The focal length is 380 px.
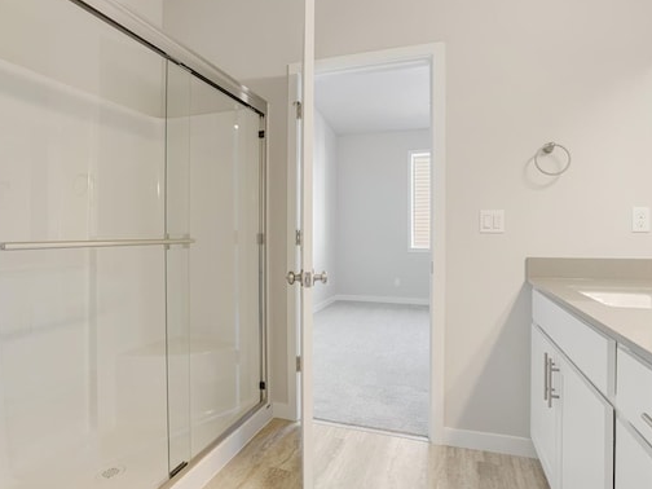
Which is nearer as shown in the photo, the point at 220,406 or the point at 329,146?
the point at 220,406

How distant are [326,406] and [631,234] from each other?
6.32 feet

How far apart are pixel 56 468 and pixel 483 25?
9.16 feet

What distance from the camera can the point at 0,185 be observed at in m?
1.47

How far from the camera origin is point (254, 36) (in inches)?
92.2

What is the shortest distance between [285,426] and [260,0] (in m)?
2.55

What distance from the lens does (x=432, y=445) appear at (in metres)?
1.98

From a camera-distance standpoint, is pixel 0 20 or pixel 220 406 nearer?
pixel 0 20

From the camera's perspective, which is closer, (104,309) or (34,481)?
(34,481)

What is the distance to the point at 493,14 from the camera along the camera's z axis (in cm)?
187

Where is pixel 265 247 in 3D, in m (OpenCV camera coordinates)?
(-0.36, 0.02, 2.36)

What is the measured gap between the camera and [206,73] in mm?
1955

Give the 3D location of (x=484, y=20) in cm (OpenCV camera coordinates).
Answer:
(81, -114, 188)

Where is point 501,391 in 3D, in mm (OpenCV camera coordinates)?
(895, 746, 1912)

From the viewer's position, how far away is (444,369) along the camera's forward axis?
198 cm

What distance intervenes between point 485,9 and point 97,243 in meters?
2.15

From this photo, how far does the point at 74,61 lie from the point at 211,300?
128 cm

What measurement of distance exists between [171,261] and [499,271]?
5.54ft

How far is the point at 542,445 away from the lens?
5.17 feet

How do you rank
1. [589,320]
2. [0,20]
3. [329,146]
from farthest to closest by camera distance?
1. [329,146]
2. [0,20]
3. [589,320]

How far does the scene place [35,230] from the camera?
5.27 ft

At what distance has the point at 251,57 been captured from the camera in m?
2.35

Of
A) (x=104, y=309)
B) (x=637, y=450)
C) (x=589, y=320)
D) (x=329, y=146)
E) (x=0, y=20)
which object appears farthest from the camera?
(x=329, y=146)
